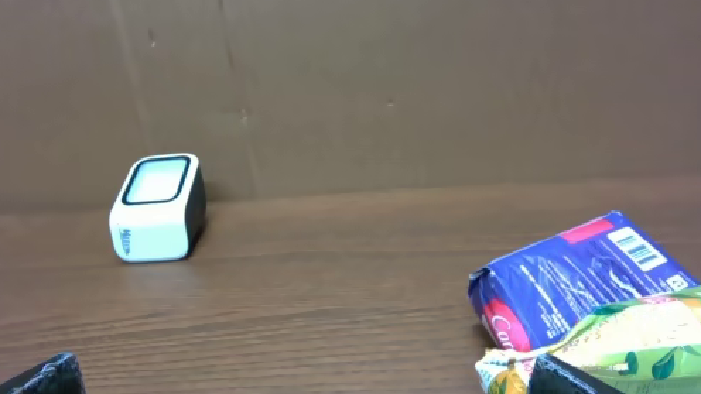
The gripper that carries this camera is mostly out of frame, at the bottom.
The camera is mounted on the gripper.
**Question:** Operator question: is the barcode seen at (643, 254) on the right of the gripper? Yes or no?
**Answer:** yes

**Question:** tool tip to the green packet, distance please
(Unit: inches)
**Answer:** About 8.6 inches from the green packet.

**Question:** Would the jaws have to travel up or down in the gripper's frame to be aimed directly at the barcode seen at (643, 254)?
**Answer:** Shift down.

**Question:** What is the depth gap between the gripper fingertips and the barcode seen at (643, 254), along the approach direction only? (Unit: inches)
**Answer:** Something like 7.5 inches.

